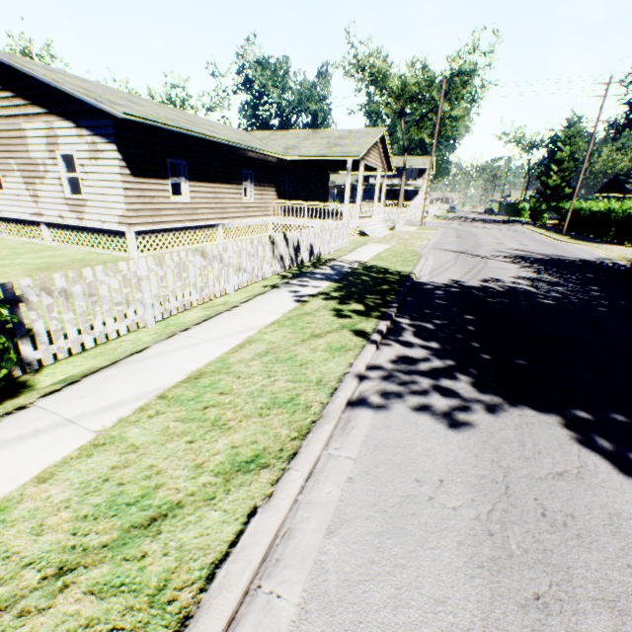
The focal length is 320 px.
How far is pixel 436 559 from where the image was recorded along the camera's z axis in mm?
2348

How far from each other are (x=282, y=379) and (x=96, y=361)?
9.44 ft

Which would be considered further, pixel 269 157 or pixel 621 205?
pixel 621 205

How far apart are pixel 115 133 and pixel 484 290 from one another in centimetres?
1283

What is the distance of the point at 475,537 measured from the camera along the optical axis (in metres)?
2.51

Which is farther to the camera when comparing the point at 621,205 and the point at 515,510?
the point at 621,205

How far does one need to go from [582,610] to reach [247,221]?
60.3ft

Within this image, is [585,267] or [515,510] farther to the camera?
[585,267]

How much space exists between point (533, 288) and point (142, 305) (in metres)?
11.0

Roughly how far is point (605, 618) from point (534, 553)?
0.45 meters

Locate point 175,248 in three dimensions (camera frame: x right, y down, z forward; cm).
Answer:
(-604, -290, 1356)

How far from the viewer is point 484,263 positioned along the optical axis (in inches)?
555

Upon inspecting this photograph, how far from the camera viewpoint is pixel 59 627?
5.93ft

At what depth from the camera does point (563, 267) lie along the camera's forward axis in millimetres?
13977

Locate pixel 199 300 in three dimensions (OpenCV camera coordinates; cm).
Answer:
(-261, -34, 711)

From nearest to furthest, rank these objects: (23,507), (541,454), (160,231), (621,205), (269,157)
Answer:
(23,507) < (541,454) < (160,231) < (269,157) < (621,205)

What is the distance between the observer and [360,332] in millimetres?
5969

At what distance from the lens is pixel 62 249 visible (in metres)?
12.7

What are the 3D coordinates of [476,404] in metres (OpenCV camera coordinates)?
(2.12, 1.17, 4.18)

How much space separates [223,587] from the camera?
2.03 metres

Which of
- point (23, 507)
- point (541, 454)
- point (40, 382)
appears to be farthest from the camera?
point (40, 382)

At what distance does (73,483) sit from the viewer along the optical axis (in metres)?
2.68

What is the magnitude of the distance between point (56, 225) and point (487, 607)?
673 inches
